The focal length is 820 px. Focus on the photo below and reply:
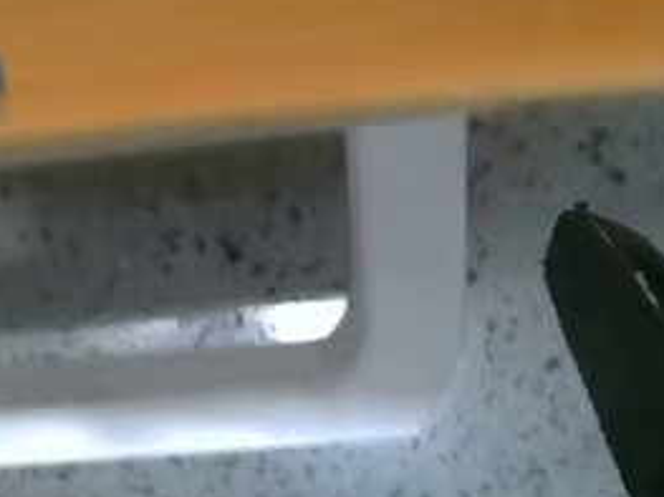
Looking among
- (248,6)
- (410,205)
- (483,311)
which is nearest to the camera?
(410,205)

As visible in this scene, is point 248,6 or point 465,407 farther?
point 465,407

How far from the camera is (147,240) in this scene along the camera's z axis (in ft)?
0.50

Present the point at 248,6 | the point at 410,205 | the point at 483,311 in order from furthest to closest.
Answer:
the point at 483,311 → the point at 248,6 → the point at 410,205

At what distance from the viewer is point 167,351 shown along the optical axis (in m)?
0.16

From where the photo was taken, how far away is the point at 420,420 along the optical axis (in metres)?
0.13

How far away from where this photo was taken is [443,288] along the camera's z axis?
0.12 meters

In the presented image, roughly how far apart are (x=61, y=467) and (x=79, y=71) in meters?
0.08

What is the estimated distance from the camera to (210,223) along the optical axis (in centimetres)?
15.2

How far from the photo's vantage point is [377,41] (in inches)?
5.56

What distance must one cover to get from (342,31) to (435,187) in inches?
1.61

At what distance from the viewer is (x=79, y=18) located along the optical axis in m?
0.14

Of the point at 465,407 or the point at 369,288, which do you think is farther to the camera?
the point at 465,407

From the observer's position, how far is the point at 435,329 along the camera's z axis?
0.12 m

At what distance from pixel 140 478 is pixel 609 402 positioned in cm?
9.9

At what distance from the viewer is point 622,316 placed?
0.352 feet

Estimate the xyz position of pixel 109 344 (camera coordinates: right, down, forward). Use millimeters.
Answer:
(-44, 19, 158)

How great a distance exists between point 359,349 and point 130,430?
0.04 m

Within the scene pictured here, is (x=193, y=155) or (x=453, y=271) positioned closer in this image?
(x=453, y=271)

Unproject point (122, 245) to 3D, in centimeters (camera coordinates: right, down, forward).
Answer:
(-4.0, -0.1, 15.2)

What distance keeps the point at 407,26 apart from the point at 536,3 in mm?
21

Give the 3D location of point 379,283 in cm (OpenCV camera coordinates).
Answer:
(0.6, 0.5, 12.1)
